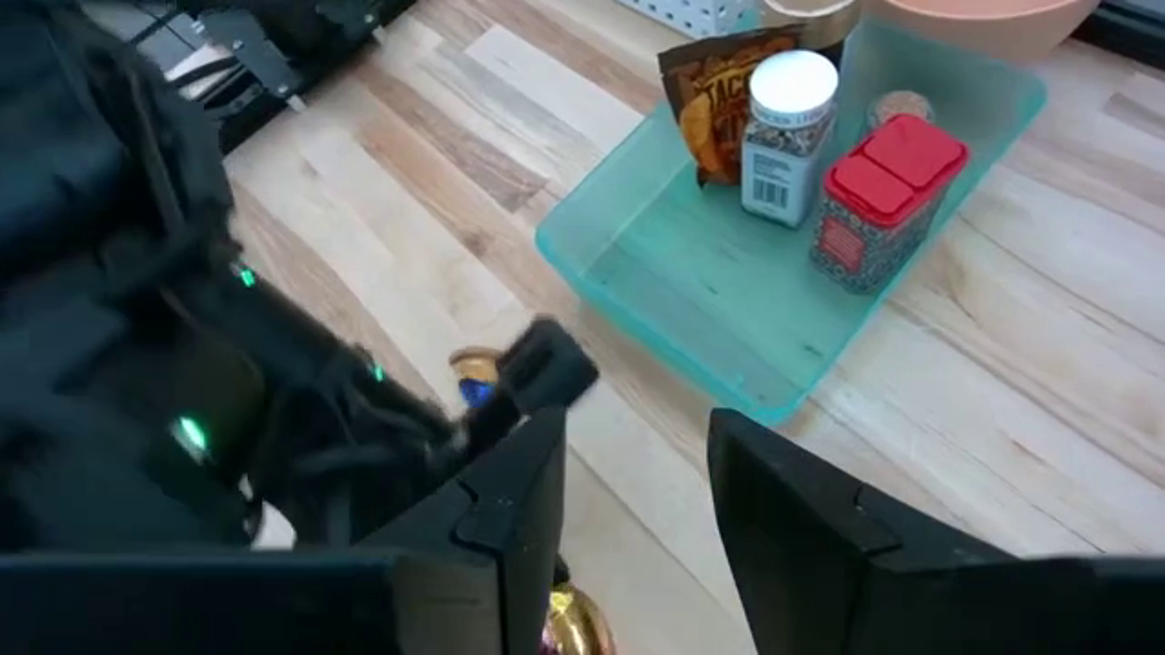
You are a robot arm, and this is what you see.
For my lab report, what is the width of the white-lidded jar seen at column 794, row 75?
A. 1.8 inches
B. 13.5 inches
C. 6.9 inches
D. 3.5 inches
A
Next, the distance between the seasoning packet seen at column 705, row 66 and the red-lidded jar seen at column 887, row 182.
A. 4.7 inches
B. 2.2 inches
A
how big is the white-lidded jar seen at column 794, row 75 lengthwise
A. 4.1 inches
B. 6.8 inches
C. 2.5 inches
A
